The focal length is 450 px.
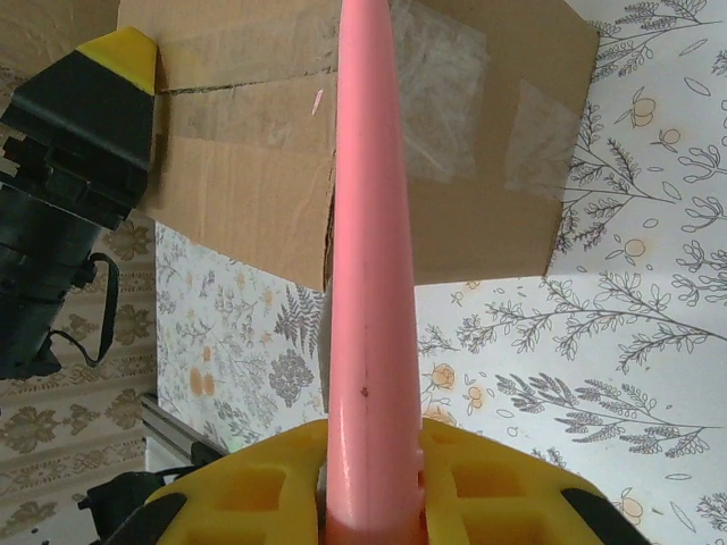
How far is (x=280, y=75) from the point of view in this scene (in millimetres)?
150

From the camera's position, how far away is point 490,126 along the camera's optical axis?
0.590 feet

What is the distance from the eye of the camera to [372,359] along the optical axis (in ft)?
0.21

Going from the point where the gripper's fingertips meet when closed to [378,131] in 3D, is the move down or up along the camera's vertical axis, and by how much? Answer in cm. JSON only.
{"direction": "up", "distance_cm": 6.0}

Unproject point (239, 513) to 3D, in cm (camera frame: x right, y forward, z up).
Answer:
(-1.8, 6.1, -3.4)

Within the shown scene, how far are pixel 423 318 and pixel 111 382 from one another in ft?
2.06

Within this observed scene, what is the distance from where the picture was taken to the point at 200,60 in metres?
0.20

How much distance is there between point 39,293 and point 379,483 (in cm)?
26.8

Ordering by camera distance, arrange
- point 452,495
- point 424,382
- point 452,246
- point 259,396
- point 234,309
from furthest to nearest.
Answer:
point 234,309 → point 259,396 → point 424,382 → point 452,246 → point 452,495

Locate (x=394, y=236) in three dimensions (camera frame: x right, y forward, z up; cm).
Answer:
(0.5, 7.2, 0.6)

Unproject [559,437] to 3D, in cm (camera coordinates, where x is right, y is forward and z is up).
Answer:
(11.0, 25.1, -9.5)

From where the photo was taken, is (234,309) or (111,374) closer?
(234,309)

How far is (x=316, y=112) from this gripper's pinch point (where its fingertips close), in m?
0.10

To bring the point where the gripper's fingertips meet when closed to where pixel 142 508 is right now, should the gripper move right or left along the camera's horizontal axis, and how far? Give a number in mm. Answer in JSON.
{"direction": "left", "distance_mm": 33}

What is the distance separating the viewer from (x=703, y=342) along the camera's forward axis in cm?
20.3

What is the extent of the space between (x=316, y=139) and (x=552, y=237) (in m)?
0.16

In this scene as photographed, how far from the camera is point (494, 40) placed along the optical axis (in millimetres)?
167

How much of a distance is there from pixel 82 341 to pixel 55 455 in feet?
0.57

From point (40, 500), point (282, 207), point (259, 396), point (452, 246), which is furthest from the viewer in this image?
point (40, 500)

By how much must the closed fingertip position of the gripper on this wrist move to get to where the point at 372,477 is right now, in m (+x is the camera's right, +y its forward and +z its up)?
(0.000, -0.032, 0.007)

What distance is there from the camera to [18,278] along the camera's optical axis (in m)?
0.24

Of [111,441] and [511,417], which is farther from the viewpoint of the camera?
[111,441]

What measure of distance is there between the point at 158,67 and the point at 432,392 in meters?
0.26

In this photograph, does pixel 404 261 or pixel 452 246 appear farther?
pixel 452 246

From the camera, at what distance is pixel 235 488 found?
0.07m

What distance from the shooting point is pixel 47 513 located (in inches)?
25.98

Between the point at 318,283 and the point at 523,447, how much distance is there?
0.20 m
